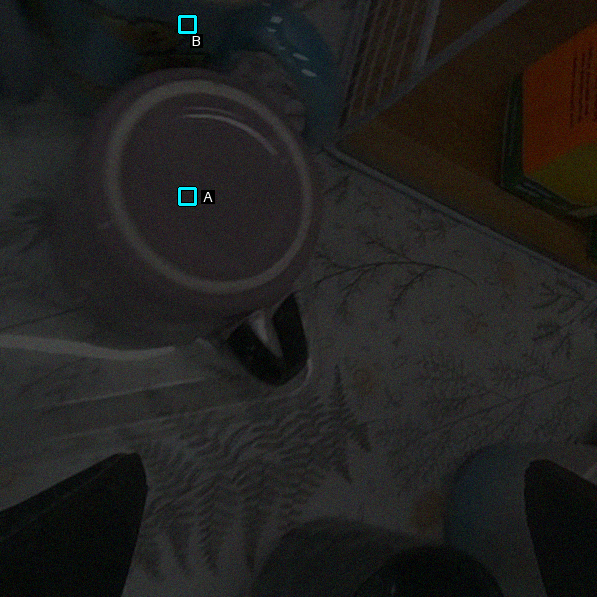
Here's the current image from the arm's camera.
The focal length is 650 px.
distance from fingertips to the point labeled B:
149 mm
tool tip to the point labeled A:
111 mm
